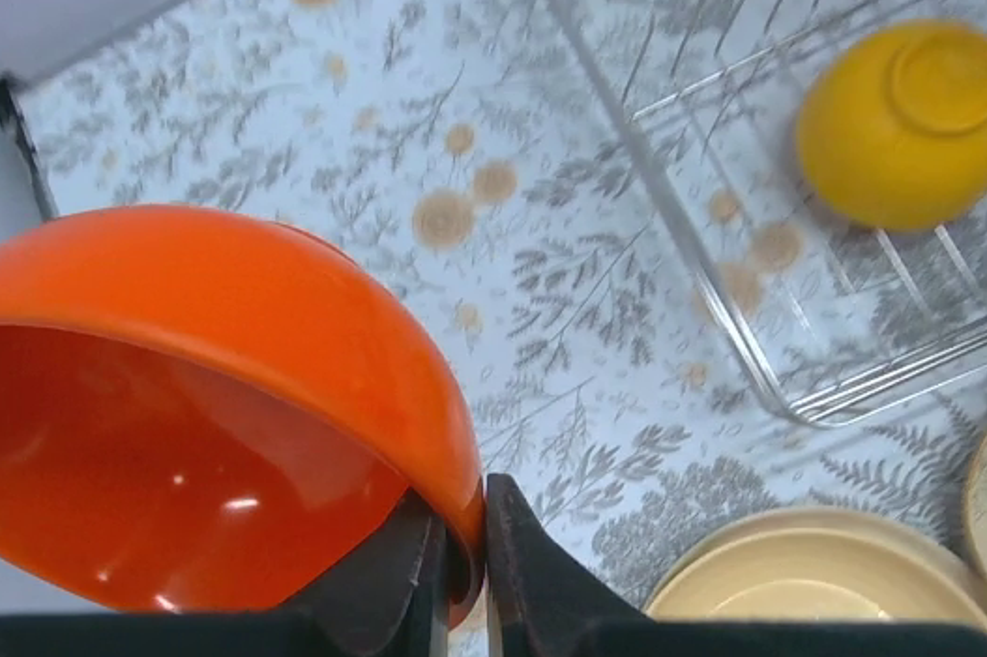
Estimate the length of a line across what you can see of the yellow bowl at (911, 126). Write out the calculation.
True size ≈ 10.0 cm
Edges: (844, 54), (983, 193)
Size in pixels = √((983 − 844)² + (193 − 54)²) = 197 px
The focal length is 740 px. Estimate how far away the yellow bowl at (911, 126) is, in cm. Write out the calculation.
Depth = focal length × true size ÷ size in pixels = 740 × 10.0 ÷ 197 = 37.6 cm
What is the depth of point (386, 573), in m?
0.091
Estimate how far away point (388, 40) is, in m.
0.497
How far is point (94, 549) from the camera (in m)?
0.162
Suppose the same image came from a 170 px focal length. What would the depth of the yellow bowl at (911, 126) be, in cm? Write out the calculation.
Depth = focal length × true size ÷ size in pixels = 170 × 10.0 ÷ 197 = 8.6 cm
